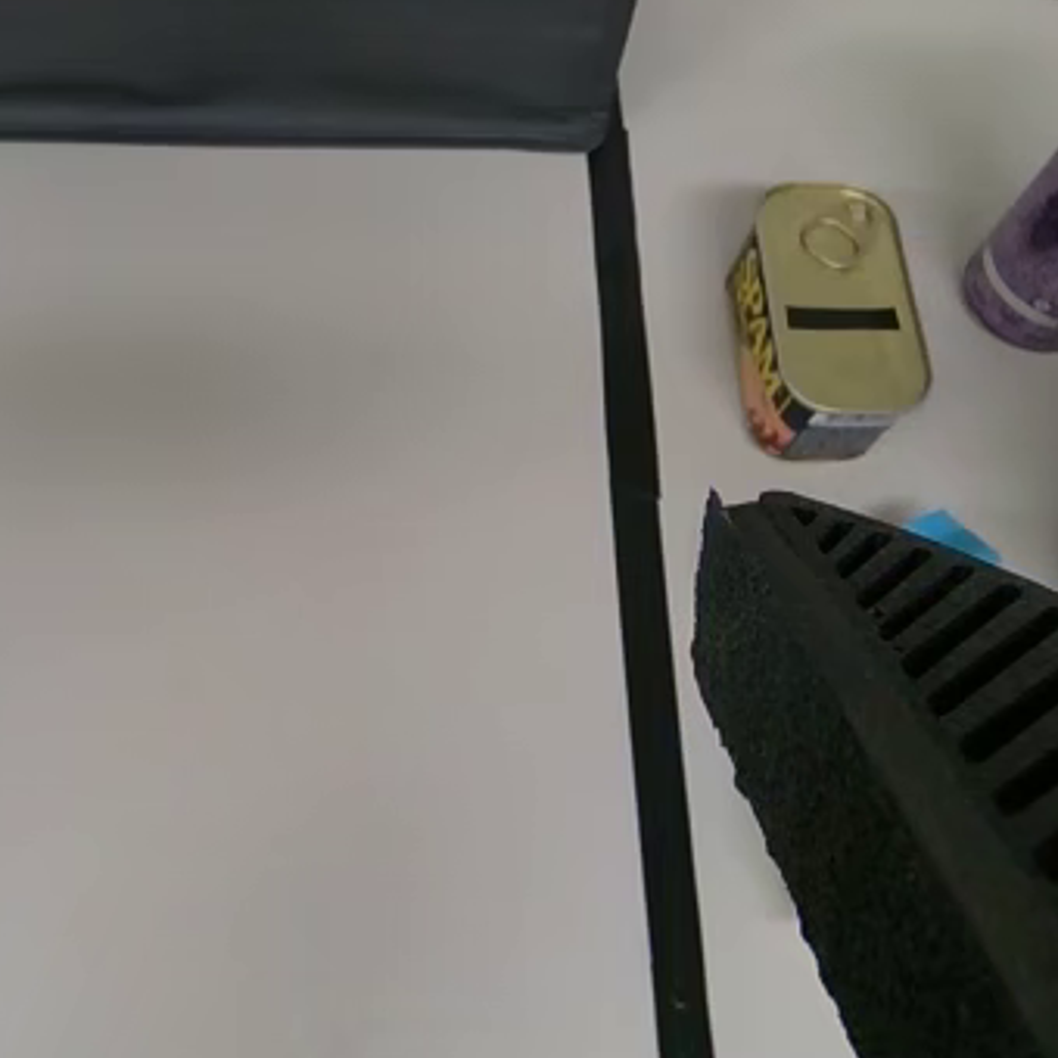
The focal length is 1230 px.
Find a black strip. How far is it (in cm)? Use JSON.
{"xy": [627, 346], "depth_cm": 50.3}
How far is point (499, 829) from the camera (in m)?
0.421
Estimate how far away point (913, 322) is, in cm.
45.7
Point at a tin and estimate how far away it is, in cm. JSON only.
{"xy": [819, 297], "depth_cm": 46.0}
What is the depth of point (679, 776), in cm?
43.0
